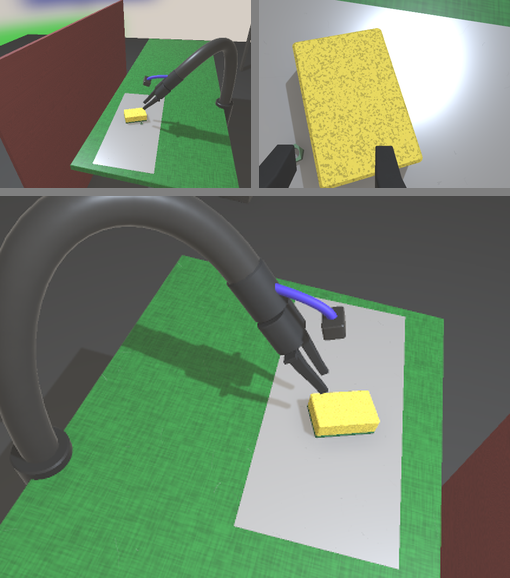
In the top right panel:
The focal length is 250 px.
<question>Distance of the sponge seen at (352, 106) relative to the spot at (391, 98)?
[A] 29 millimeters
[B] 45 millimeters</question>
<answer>A</answer>
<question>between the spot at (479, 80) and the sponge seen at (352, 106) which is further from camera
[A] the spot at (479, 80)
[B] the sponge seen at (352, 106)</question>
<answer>A</answer>
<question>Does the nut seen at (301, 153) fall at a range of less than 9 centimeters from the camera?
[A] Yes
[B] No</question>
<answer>B</answer>
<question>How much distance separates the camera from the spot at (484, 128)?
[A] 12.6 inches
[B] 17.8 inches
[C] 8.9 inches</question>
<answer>C</answer>
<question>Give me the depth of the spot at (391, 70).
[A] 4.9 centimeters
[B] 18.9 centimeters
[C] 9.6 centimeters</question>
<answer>B</answer>
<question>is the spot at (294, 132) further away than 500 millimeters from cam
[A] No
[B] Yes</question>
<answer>A</answer>
